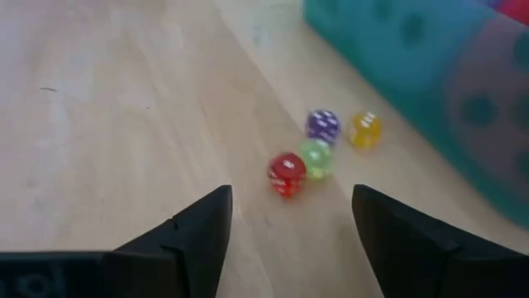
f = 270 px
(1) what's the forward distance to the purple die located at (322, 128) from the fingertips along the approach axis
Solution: about 0.038 m
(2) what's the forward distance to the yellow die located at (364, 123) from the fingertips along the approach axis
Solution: about 0.042 m
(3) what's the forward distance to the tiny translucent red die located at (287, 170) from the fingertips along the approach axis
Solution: about 0.013 m
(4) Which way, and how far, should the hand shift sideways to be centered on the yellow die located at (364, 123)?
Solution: right by 0.041 m
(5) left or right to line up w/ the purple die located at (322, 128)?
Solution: right
